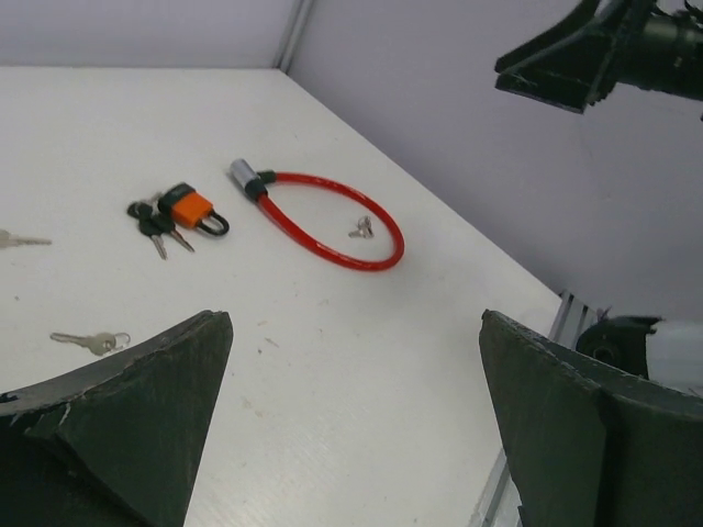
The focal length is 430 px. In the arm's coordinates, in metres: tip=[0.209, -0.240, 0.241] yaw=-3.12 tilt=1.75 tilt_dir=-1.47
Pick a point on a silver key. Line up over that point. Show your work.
Silver key: pixel (8, 240)
Going straight down, the gripper lands: below the picture
Gap right in the picture: about -0.218 m
Gap up in the picture: about 0.180 m
Picture right, in the arm's axes = (cos(yaw), sin(yaw)) = (cos(-3.12), sin(-3.12)) = (-1.000, -0.022)
Picture up, in the arm's axes = (-sin(yaw), cos(yaw)) = (0.022, -1.000)
Move = gap right * picture right + gap up * picture up = -0.218 * (-1.000, -0.022) + 0.180 * (0.022, -1.000) = (0.222, -0.175) m
Target = tip + move = (0.209, -0.240) + (0.222, -0.175) = (0.431, -0.415) m
Length of the move = sqrt(0.222^2 + (-0.175)^2) = 0.283 m
Lined up before moving (within 0.02 m)? 0.283 >= 0.02, so no
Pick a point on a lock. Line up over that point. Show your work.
Lock: pixel (191, 211)
Going straight down, the gripper lands: below the picture
Gap right in the picture: about -0.099 m
Gap up in the picture: about 0.278 m
Picture right, in the arm's axes = (cos(yaw), sin(yaw)) = (cos(-3.12), sin(-3.12)) = (-1.000, -0.022)
Picture up, in the arm's axes = (-sin(yaw), cos(yaw)) = (0.022, -1.000)
Move = gap right * picture right + gap up * picture up = -0.099 * (-1.000, -0.022) + 0.278 * (0.022, -1.000) = (0.105, -0.276) m
Target = tip + move = (0.209, -0.240) + (0.105, -0.276) = (0.314, -0.516) m
Length of the move = sqrt(0.105^2 + (-0.276)^2) = 0.295 m
Lined up before moving (within 0.02 m)? 0.295 >= 0.02, so no
